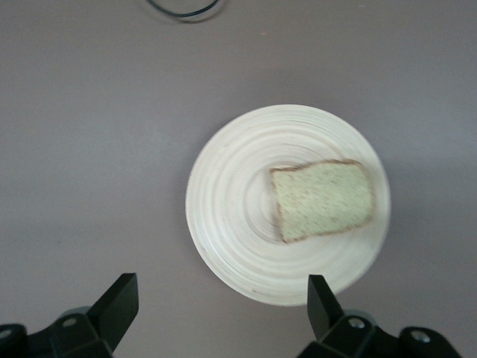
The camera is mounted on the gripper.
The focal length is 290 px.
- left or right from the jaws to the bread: Right.
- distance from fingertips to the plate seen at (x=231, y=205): 297 millimeters.
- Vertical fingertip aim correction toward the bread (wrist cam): Up.
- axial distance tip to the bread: 268 millimeters.
